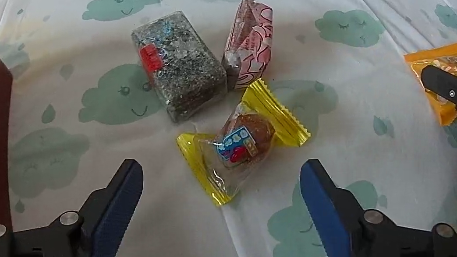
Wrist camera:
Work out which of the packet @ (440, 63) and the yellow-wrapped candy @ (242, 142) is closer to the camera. the yellow-wrapped candy
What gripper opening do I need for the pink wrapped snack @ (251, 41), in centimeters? approximately 2.5 centimeters
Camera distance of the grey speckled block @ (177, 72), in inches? approximately 5.5 inches
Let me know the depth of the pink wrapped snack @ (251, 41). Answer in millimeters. approximately 146 millimeters
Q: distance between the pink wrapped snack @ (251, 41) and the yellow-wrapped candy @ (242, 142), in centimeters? approximately 5.6 centimeters
